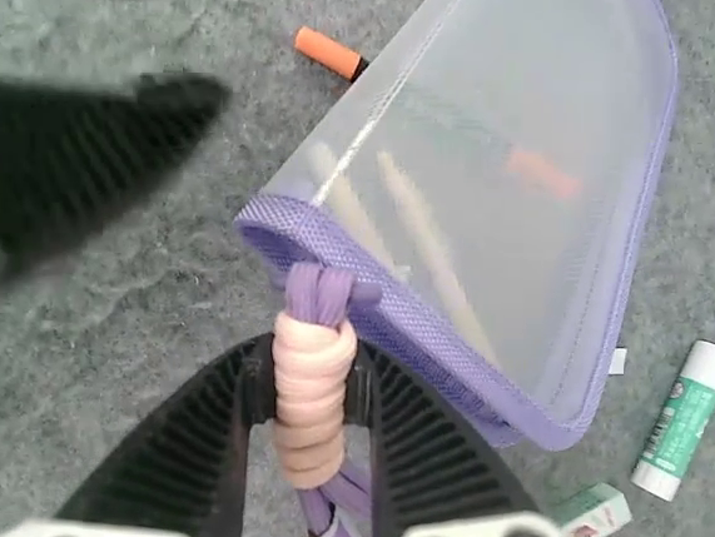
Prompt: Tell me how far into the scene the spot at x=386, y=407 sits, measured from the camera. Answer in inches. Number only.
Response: 4.4

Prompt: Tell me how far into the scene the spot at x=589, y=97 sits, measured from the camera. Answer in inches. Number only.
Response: 11.3

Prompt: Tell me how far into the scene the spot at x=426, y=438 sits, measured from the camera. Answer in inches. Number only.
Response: 4.0

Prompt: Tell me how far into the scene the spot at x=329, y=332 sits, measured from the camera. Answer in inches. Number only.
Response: 5.0

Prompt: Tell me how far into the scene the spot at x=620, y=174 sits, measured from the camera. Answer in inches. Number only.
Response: 11.5

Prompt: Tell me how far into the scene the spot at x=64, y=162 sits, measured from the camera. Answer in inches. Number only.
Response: 8.9

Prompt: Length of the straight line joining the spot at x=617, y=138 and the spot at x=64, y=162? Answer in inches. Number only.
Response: 10.2

